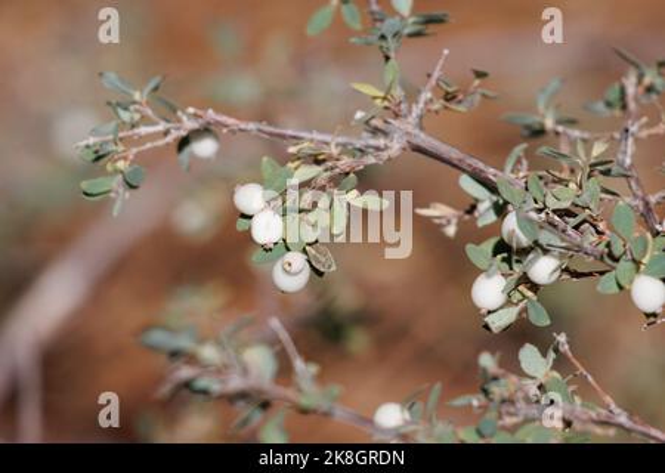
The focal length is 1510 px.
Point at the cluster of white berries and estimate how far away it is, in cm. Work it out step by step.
Pixel: (271, 235)
Edges: (243, 185), (300, 288)
Apparent size = sqrt((300 - 243)^2 + (288 - 185)^2) = 118 px
True size ≈ 2.3 cm
Distance from the camera = focal length * true size / apparent size = 1510 * 2.3 / 118 = 29.4 cm
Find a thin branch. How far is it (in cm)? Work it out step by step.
Pixel: (587, 374)
Edges: (554, 336), (619, 414)
Apparent size = sqrt((619 - 554)^2 + (414 - 336)^2) = 102 px
True size ≈ 2.0 cm
Distance from the camera = focal length * true size / apparent size = 1510 * 2.0 / 102 = 29.6 cm
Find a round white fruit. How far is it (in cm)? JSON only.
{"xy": [291, 272], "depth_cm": 29.9}
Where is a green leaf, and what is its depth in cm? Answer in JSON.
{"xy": [556, 155], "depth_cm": 30.1}
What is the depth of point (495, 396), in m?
0.300
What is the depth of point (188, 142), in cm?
33.8
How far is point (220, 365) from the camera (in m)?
0.347
